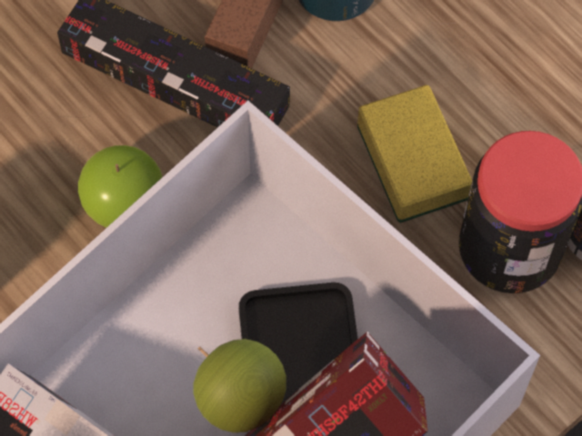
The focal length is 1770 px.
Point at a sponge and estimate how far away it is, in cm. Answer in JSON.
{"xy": [414, 153], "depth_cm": 145.2}
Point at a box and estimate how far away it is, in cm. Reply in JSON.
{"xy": [167, 64], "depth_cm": 148.2}
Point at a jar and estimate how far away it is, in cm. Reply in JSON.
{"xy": [521, 212], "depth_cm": 131.8}
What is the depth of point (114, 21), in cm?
149.8
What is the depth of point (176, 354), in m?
1.415
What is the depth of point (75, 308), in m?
1.380
